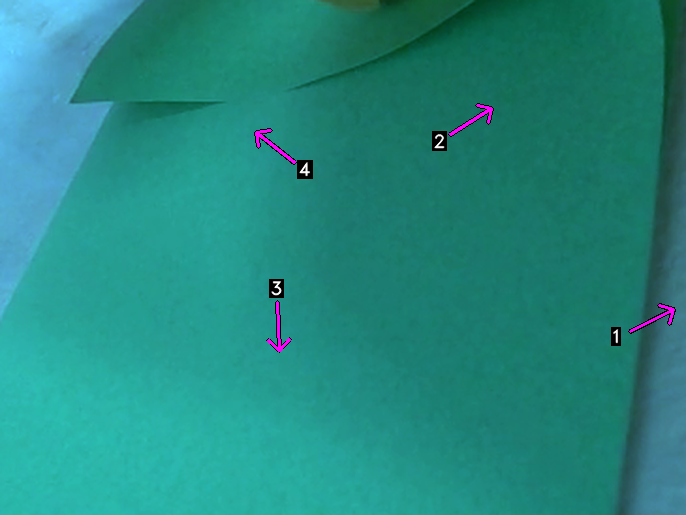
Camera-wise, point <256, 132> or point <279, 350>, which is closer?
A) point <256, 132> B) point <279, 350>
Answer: B) point <279, 350>
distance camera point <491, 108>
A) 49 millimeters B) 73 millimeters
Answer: B) 73 millimeters
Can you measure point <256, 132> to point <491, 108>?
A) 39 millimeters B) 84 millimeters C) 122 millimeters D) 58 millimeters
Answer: A) 39 millimeters
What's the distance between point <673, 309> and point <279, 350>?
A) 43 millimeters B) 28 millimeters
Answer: A) 43 millimeters
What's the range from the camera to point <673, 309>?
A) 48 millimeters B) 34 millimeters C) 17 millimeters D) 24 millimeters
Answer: A) 48 millimeters
